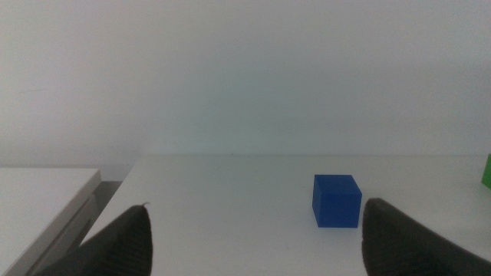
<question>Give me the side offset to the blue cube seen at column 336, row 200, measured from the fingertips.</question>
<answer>Right: 11.0 cm</answer>
